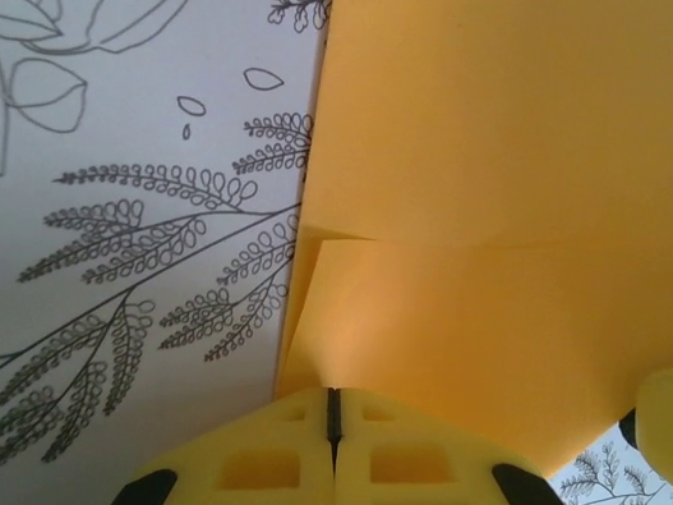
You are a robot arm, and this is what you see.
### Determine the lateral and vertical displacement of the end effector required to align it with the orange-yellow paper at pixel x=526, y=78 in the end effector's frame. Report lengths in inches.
Right: 1.6 inches, up: 2.2 inches.

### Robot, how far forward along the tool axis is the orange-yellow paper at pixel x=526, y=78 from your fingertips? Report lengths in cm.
3.6 centimetres.

